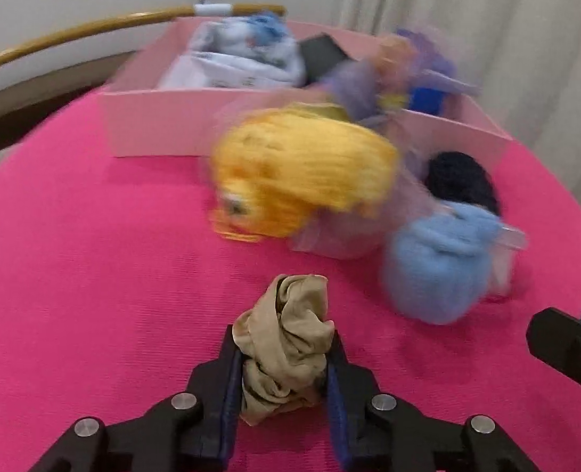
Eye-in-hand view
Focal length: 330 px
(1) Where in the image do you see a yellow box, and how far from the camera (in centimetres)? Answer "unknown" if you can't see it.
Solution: unknown
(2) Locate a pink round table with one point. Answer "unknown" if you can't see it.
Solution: <92, 266>
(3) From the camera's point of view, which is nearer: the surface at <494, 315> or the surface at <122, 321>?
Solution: The surface at <122, 321>, it seems.
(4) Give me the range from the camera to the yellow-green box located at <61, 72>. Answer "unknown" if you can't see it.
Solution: unknown
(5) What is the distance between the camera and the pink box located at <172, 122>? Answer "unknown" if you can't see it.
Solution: 18.7 centimeters, roughly.
